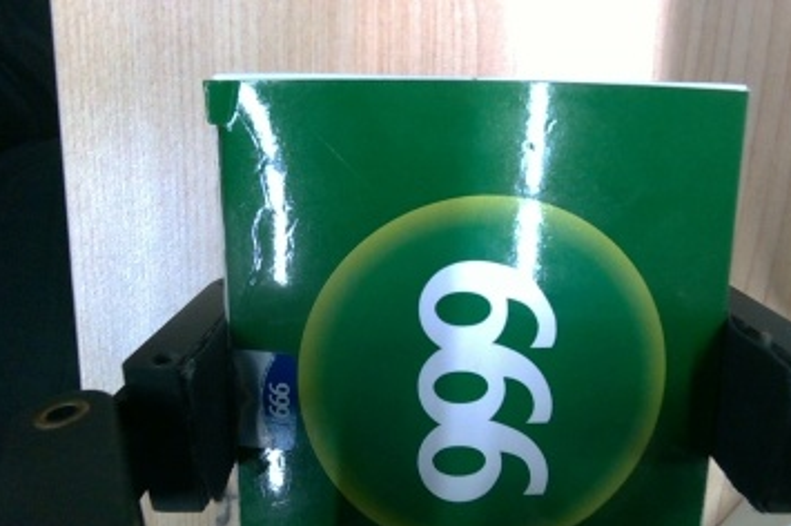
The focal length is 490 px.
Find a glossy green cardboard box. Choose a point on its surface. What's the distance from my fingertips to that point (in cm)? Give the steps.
Where the fingertips would meet: at (460, 295), depth: about 11.2 cm
Glossy green cardboard box: at (477, 223), depth: about 6.9 cm
Ahead = object depth - fingertip depth = 6.9 - 11.2 = -4.3 cm
Right of the fingertips: about -0.1 cm
Down from the fingertips: about -1.3 cm
Distance = sqrt(ahead^2 + right^2 + down^2) = sqrt((-4.3)^2 + (-0.1)^2 + (-1.3)^2) = 4.5 cm
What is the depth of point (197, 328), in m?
0.074
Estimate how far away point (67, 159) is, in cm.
13.6
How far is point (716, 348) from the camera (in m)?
0.075
